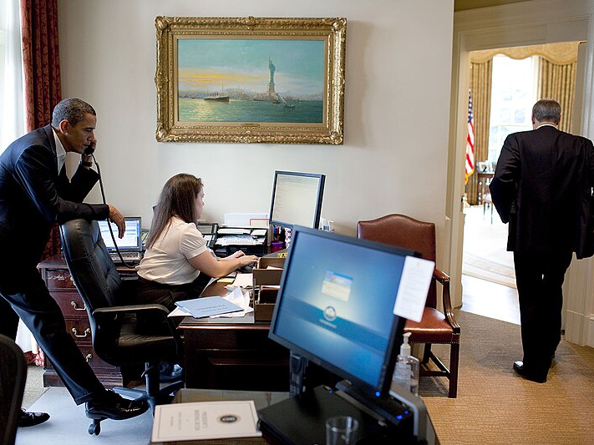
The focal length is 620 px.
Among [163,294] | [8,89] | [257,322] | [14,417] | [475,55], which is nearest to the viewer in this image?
[14,417]

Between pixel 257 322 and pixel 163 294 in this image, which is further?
pixel 163 294

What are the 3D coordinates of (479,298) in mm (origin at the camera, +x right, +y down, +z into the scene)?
(1725, 720, 5921)

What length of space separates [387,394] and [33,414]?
96.3 inches

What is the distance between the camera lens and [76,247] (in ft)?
9.20

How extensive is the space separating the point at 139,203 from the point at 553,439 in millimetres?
2891

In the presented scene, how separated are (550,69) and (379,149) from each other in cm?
896

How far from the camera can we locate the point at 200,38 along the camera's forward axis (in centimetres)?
409

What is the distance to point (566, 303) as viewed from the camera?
4.67m

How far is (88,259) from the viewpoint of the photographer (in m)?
2.83

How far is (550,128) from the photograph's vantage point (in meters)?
3.77

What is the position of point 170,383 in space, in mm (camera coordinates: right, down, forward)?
(-765, 972, 3764)

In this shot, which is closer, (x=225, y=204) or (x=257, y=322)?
(x=257, y=322)

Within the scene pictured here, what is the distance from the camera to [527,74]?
11.9 metres

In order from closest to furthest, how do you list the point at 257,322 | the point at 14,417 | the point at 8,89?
the point at 14,417 < the point at 257,322 < the point at 8,89

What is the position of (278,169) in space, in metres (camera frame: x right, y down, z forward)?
(-0.12, -0.36, 4.22)

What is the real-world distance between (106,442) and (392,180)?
2359 mm

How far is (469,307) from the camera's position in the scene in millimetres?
5566

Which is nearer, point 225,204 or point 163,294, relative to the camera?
point 163,294

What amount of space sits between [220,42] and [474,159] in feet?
26.2

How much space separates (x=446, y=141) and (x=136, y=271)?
7.03ft

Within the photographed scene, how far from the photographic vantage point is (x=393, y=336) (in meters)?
1.47

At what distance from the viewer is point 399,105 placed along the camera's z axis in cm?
411
